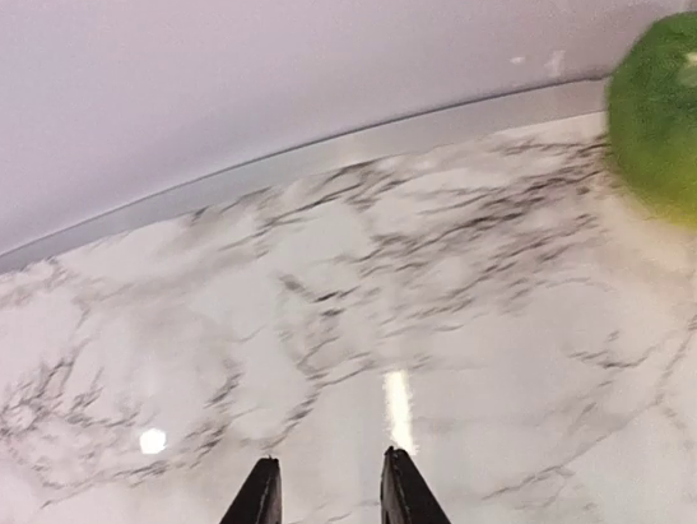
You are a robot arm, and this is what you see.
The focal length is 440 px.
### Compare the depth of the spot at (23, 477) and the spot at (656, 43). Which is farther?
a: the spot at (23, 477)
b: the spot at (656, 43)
a

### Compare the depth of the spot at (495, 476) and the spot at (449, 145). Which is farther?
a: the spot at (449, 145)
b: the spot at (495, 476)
a

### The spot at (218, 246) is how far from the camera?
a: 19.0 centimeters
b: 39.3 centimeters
a

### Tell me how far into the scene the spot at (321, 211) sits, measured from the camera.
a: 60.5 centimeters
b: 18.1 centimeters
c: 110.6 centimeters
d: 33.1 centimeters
b

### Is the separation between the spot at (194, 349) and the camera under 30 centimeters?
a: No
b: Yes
b

